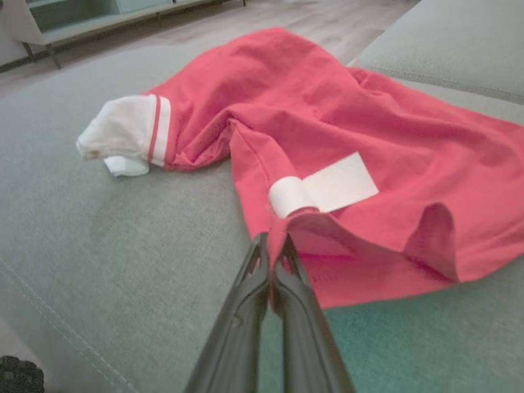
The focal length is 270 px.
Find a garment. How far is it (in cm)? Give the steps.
Position in the image: (482, 184)
Edge pixels: (148, 106), (519, 254)
Apparent size = sqrt((519 - 148)^2 + (254 - 106)^2) = 399 px
True size ≈ 30.2 cm
Depth = focal length * true size / apparent size = 270 * 30.2 / 399 = 20.4 cm
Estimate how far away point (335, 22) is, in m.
2.219
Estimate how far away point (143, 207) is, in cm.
21.7
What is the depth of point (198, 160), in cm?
23.7
